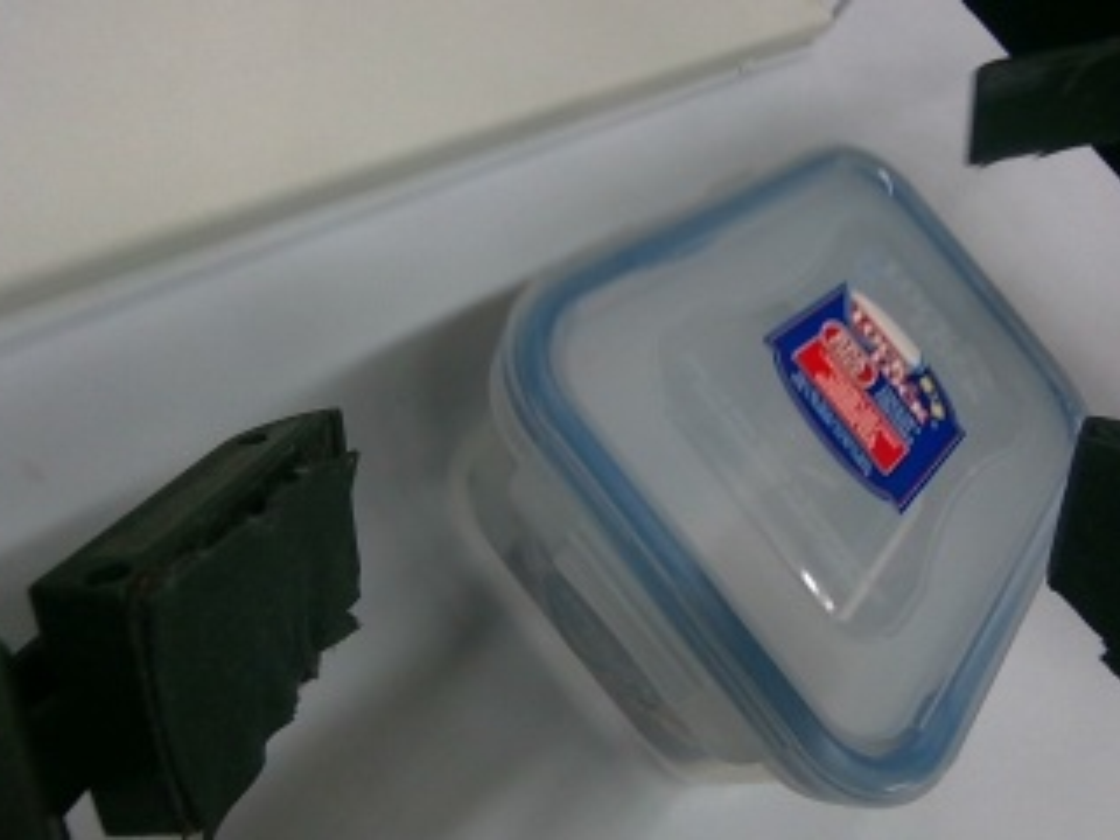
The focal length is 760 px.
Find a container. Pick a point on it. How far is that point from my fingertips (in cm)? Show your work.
Where the fingertips would meet: pixel (702, 463), depth ≈ 11.2 cm
Container: pixel (785, 404), depth ≈ 12.2 cm
Ahead = object depth - fingertip depth = 12.2 - 11.2 = 1.0 cm
Right of the fingertips ≈ 1.4 cm
Down from the fingertips ≈ -0.9 cm
Distance = √(ahead² + right² + down²) = √(1.0² + 1.4² + (-0.9)²) = 1.9 cm
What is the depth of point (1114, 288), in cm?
33.7
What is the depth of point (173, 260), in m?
0.132
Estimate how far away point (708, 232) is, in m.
0.134
